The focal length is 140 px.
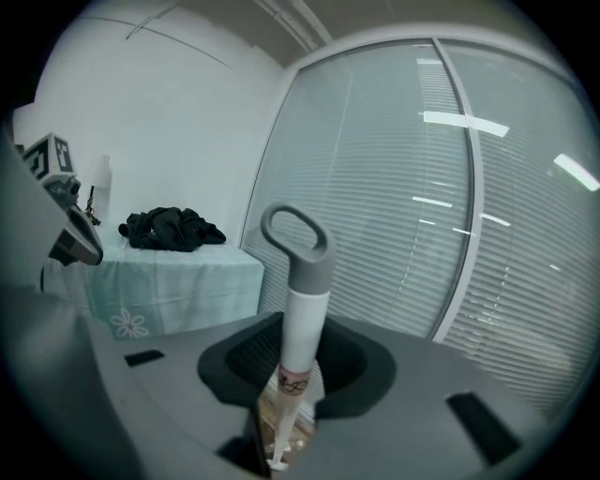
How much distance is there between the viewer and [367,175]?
1.575 ft

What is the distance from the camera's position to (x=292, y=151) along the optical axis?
0.73 metres

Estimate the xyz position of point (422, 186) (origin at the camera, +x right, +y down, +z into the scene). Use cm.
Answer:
(40.0, -17.9, 36.5)

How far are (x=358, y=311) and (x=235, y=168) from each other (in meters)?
1.23

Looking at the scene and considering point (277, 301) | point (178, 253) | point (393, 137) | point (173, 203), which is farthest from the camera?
point (173, 203)

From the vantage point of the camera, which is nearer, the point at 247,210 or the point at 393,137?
the point at 393,137

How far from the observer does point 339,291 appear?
50.3 cm

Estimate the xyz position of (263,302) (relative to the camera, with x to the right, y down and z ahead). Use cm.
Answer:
(-20.7, 34.7, 73.9)

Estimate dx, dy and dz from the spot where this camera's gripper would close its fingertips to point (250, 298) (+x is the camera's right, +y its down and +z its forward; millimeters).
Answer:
(-260, 258, 593)

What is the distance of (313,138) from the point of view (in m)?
0.65

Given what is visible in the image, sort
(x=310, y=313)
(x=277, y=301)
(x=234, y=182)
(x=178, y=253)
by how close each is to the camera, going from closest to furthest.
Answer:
(x=310, y=313) → (x=178, y=253) → (x=277, y=301) → (x=234, y=182)

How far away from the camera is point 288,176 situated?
72.7 centimetres

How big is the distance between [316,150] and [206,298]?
0.86 metres

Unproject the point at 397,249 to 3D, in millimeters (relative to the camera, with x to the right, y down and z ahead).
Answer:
(311, 31, 403)

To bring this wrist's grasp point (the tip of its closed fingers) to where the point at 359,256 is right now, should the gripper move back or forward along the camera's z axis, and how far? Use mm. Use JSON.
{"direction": "forward", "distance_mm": 369}

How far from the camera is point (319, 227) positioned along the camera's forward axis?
77mm

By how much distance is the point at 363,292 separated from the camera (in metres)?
0.45

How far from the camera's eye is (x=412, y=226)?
0.38 m

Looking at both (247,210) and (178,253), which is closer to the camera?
(178,253)

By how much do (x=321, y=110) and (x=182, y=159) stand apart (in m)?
0.94

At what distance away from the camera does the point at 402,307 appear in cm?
36.9

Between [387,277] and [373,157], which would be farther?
[373,157]

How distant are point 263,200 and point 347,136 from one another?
0.57 meters

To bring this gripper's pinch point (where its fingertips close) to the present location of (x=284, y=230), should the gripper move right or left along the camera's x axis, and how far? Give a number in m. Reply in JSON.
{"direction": "left", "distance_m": 0.075}

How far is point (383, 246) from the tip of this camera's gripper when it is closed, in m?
0.43

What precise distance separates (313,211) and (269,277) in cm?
41.3

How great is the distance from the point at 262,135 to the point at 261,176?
14.53 inches
